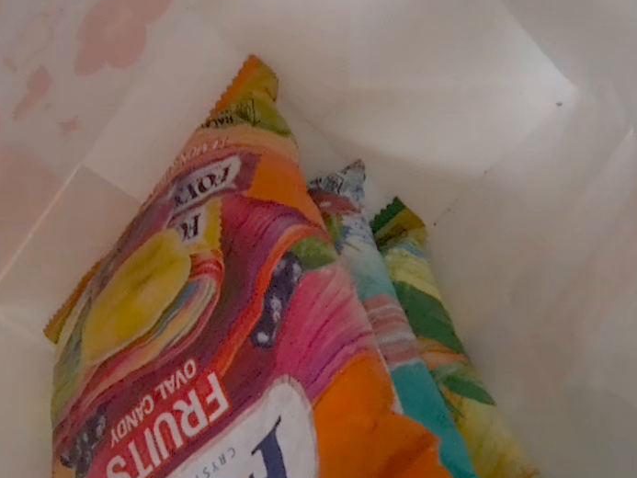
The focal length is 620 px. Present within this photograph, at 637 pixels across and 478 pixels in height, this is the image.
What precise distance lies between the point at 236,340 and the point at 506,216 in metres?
0.105

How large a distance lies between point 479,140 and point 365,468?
0.135m

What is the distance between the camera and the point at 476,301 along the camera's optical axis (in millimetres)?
217

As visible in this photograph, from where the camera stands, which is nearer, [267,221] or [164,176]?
[267,221]

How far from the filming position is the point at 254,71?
0.229 meters

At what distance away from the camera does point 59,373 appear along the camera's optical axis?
23.2cm

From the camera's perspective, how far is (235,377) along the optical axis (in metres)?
0.169

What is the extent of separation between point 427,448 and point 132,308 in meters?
0.113

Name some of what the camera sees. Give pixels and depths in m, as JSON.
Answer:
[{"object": "inner teal packet", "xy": [428, 416], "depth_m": 0.148}, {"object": "orange packet", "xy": [202, 448], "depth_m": 0.167}]

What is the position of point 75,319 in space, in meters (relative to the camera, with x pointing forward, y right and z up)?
(0.234, -0.093, -0.030)

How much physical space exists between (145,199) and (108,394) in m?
0.071

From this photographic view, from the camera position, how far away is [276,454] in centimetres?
15.0

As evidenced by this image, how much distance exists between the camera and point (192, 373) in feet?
0.586

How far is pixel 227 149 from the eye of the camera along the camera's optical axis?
20.6 centimetres

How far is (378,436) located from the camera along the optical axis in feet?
0.445

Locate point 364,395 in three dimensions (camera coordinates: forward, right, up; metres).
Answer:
(0.139, 0.010, -0.035)
